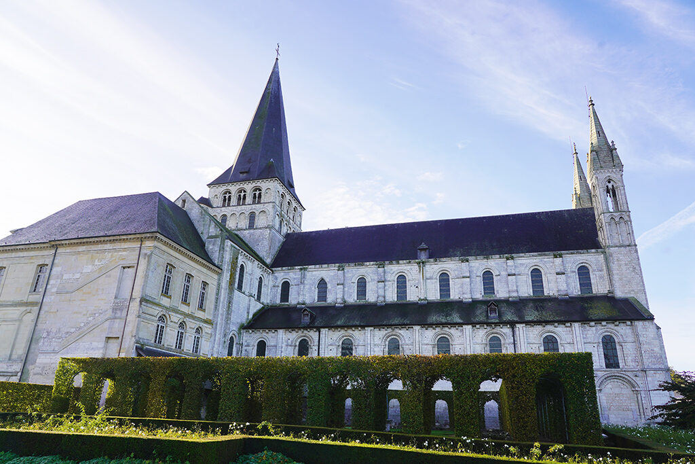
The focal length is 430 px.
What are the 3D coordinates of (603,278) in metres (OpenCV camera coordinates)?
(18.70, 3.37, 31.73)

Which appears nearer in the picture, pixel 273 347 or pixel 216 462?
pixel 216 462

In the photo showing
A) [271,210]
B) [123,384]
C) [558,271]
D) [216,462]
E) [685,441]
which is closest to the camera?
[216,462]

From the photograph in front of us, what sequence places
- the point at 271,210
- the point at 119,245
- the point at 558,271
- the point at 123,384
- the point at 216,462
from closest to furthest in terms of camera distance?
1. the point at 216,462
2. the point at 123,384
3. the point at 119,245
4. the point at 558,271
5. the point at 271,210

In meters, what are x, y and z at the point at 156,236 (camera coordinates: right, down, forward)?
(-11.67, 0.25, 26.56)

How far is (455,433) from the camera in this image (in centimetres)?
1783

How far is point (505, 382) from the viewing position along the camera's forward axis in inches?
748

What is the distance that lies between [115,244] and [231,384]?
40.3 ft

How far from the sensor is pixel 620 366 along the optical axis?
89.7 ft

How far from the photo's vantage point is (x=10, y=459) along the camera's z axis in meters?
12.6

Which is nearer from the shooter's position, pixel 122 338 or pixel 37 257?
pixel 122 338

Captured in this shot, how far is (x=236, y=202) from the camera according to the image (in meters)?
42.8

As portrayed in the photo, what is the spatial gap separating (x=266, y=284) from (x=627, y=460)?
30.0 metres

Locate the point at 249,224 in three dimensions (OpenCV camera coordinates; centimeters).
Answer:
(-940, -72, 4169)

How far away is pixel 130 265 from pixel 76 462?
15.7 meters

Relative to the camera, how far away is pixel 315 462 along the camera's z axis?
13.0 metres

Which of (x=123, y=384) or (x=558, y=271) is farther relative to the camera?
(x=558, y=271)

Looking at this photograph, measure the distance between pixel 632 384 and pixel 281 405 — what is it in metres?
21.6

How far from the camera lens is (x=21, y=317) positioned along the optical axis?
1089 inches

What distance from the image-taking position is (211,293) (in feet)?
104

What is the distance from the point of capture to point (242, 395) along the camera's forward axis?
2169cm

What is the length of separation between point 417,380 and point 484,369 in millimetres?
3005

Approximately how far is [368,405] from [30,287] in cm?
2385
